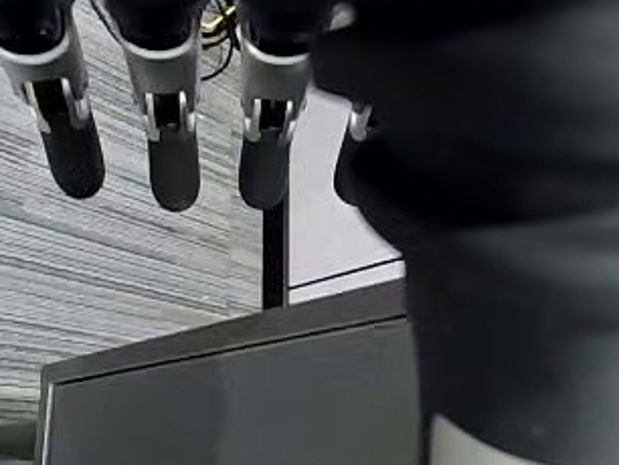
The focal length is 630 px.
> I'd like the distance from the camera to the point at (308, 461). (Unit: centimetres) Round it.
27 cm.
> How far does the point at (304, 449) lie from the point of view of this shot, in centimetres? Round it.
27 cm.
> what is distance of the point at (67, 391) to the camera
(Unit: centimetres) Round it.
43 cm.
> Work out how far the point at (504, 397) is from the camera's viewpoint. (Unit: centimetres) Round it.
7 cm.
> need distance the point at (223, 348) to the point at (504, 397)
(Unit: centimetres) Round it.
27 cm.
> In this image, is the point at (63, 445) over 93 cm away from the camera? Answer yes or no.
No.
